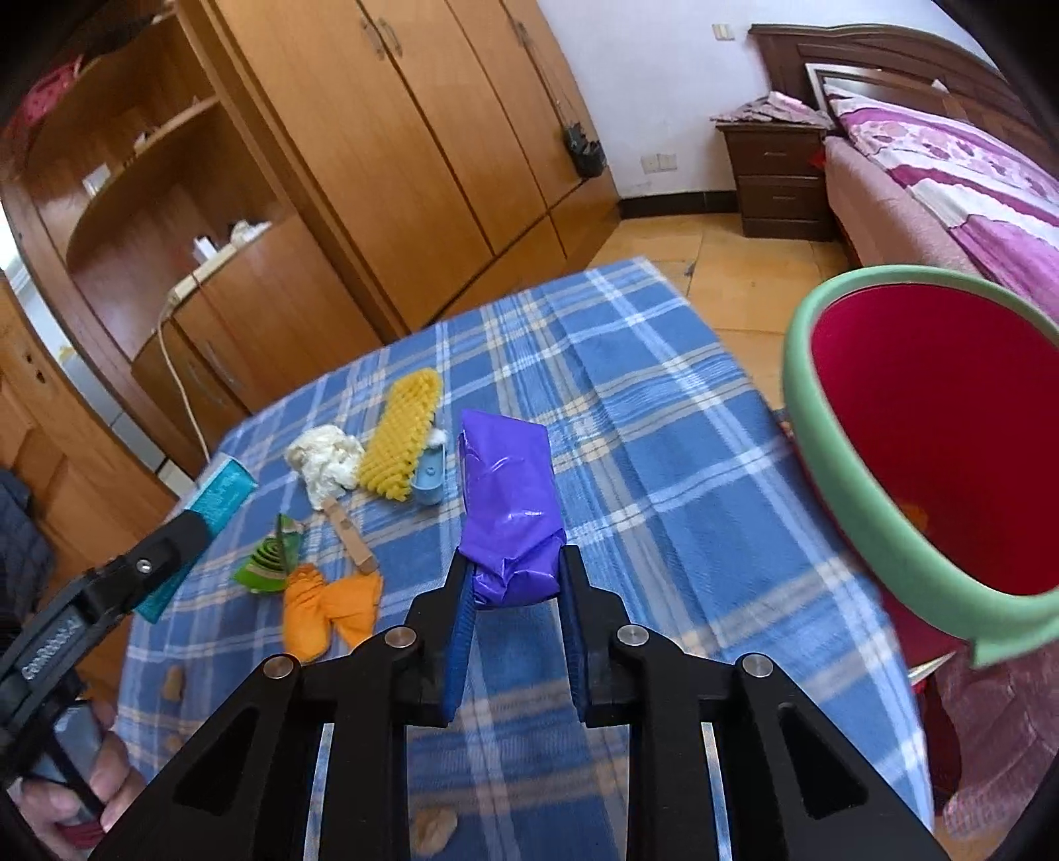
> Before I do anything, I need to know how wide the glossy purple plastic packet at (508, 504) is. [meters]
0.031m
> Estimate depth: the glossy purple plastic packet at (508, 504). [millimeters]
The camera is 125mm from the glossy purple plastic packet at (508, 504).
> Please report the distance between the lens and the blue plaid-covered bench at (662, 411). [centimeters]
I'd say 20.8cm.
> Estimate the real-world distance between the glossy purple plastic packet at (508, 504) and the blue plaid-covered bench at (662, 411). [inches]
Best guess: 4.8in.
